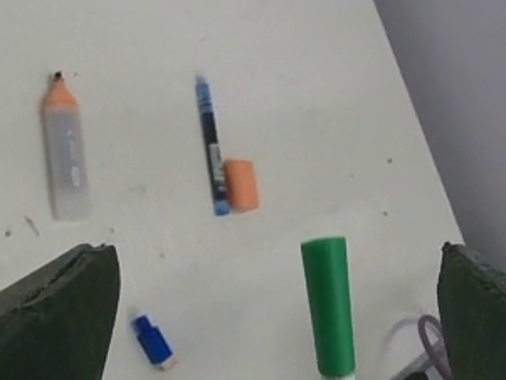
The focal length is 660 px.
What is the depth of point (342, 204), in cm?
63.3
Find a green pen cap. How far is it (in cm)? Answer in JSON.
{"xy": [325, 256], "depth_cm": 17.8}
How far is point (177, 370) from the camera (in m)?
0.462
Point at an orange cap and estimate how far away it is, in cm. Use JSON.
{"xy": [242, 182], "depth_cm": 53.0}
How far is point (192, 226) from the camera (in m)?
0.505
